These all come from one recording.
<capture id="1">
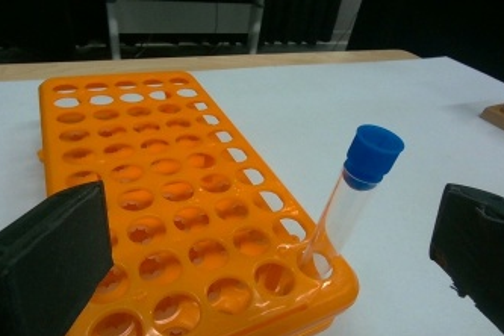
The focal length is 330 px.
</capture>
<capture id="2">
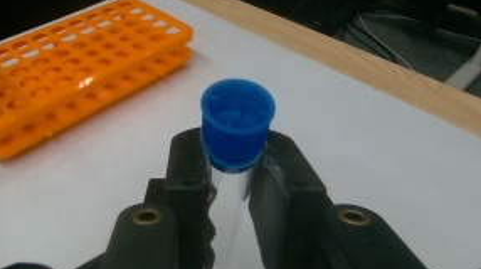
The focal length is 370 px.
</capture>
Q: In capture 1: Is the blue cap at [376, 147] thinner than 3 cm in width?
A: Yes.
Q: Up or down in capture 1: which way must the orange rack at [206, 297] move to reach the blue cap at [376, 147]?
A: Up.
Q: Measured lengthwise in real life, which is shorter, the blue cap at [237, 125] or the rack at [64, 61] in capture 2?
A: The blue cap.
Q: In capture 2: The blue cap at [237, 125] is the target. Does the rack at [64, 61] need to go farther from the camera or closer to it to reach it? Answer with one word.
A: Closer.
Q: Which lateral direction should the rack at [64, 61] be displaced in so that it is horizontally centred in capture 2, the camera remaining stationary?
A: Right.
